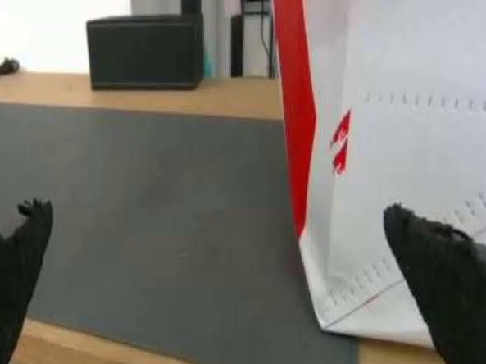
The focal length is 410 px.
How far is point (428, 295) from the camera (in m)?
0.11
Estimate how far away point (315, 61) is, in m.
0.21
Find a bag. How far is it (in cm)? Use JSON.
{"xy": [429, 32], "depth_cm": 17.8}
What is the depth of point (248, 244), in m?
0.34
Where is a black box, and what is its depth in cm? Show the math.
Position in the image: (142, 50)
Edges: (89, 53), (203, 51)
Size in pixels = sqrt((203 - 89)^2 + (53 - 51)^2) = 114 px
True size: about 21.1 cm
Depth = focal length * true size / size in pixels = 410 * 21.1 / 114 = 75.9 cm
